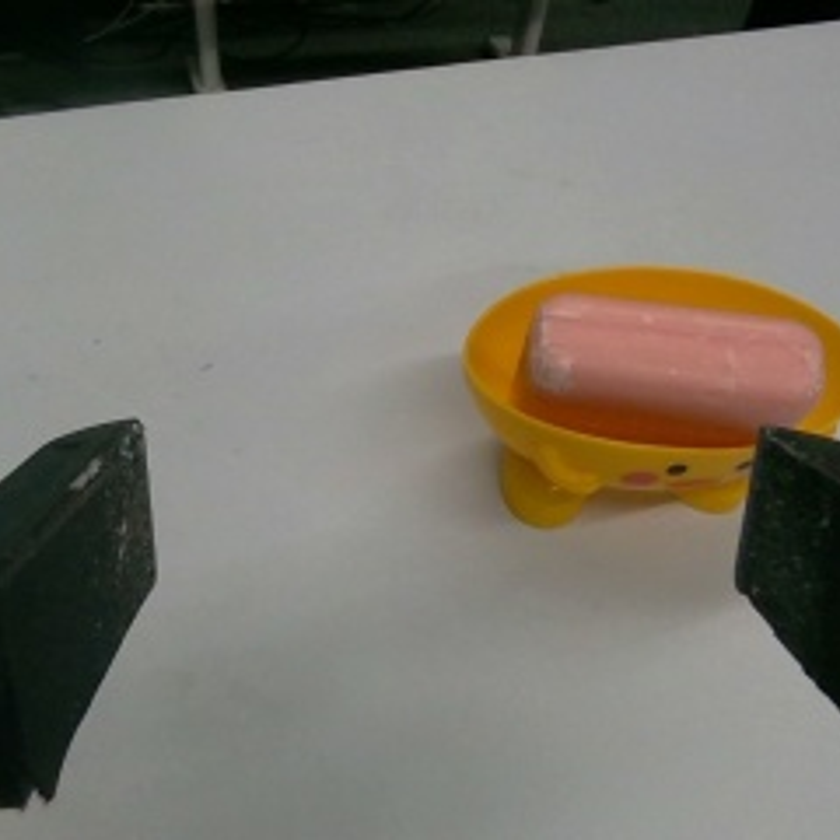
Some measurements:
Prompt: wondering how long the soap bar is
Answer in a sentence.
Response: The estimate for the length of the soap bar is 7.8 cm.

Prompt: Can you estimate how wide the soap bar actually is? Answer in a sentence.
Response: A gripper closing on the soap bar needs an opening of about 3.7 cm.

